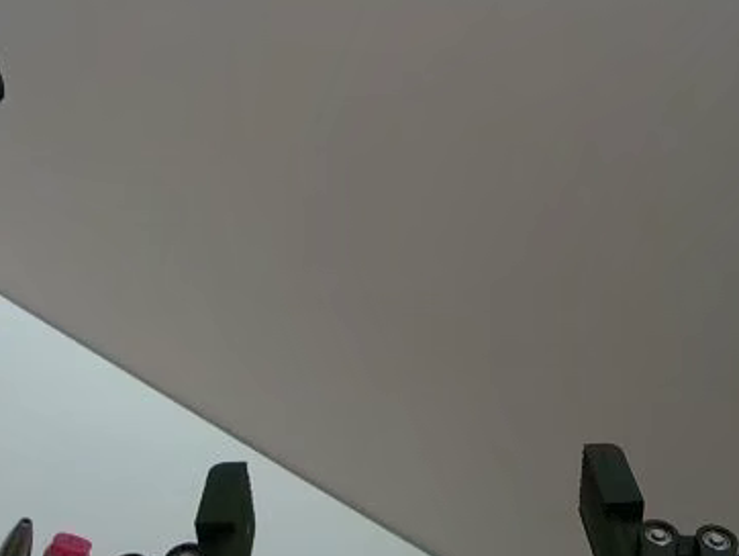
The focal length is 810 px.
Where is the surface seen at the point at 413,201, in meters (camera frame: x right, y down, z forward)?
(0.025, -0.043, 0.444)

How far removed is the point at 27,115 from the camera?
51.5 cm

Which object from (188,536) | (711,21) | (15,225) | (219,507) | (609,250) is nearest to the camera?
(219,507)

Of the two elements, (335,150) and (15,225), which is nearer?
(335,150)

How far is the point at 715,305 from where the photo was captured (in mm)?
404

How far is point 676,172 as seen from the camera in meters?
0.388

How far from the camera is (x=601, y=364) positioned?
43.9 cm

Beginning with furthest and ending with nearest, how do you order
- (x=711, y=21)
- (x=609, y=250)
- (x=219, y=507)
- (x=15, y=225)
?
(x=15, y=225)
(x=609, y=250)
(x=711, y=21)
(x=219, y=507)

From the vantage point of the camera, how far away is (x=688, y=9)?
1.179 feet

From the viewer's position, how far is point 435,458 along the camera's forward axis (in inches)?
19.68

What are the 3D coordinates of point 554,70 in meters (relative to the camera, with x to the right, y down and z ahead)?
(0.092, -0.103, 0.391)

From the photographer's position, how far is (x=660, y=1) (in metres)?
0.363

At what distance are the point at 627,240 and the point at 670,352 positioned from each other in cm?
6.6

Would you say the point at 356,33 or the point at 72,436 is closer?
the point at 356,33

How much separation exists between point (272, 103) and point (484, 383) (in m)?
0.202

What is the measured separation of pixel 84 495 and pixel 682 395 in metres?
0.335

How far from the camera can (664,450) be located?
17.47 inches

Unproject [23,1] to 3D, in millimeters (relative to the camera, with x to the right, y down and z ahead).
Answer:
(-210, -168, 486)

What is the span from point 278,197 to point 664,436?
0.256m

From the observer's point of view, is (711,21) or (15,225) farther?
(15,225)

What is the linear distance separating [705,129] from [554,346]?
0.141m

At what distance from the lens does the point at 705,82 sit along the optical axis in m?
0.369

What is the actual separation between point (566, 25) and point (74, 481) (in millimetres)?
364
